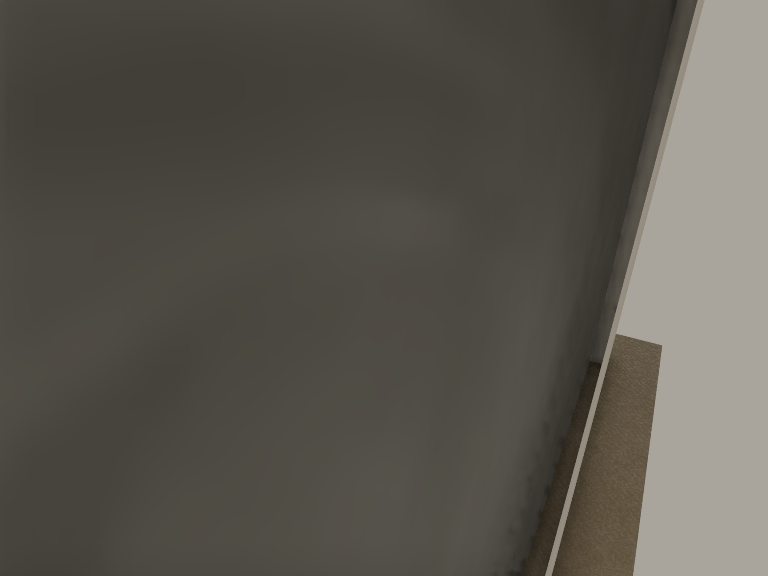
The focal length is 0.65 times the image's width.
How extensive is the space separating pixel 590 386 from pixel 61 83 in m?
2.488

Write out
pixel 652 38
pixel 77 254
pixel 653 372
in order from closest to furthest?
pixel 77 254
pixel 652 38
pixel 653 372

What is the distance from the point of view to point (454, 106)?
20.9 cm

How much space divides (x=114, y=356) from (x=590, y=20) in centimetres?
46.6

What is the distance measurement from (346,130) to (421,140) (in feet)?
0.172

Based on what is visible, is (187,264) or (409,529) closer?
(187,264)

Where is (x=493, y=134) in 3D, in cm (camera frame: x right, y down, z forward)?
(5.7, -8.0, 26.4)

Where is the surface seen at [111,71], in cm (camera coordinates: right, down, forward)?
(-4.3, -3.5, 8.1)

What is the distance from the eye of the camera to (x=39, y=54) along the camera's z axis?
0.071 meters

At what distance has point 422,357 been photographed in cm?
24.8

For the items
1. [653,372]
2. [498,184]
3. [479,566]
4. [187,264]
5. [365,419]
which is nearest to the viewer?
[187,264]

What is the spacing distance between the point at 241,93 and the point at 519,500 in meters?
0.926

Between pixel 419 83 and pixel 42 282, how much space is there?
0.137m

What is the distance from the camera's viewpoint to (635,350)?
2533 mm

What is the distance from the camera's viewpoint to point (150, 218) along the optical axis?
0.093m

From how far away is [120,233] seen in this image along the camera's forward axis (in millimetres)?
89

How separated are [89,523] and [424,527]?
0.272 metres

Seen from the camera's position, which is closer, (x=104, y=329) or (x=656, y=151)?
(x=104, y=329)

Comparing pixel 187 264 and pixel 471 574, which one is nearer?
pixel 187 264

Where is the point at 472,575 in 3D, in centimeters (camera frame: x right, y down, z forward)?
(10.2, 33.2, 58.5)

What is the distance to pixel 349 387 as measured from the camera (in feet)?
0.603

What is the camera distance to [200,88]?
3.79 inches

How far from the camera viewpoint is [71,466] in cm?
9.1
